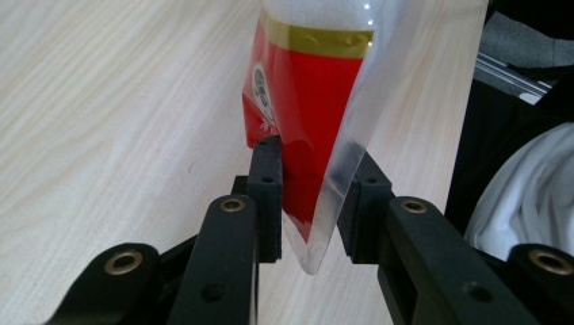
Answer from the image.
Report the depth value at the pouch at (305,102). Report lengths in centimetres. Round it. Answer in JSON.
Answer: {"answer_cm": 8}
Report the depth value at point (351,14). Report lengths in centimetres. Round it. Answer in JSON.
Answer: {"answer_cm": 7}
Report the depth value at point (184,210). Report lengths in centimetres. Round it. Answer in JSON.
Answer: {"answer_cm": 19}
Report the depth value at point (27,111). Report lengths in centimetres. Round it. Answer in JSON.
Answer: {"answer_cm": 20}
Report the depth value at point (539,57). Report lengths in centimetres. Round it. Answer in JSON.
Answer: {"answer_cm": 127}
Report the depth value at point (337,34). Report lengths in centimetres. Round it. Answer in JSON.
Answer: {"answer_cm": 7}
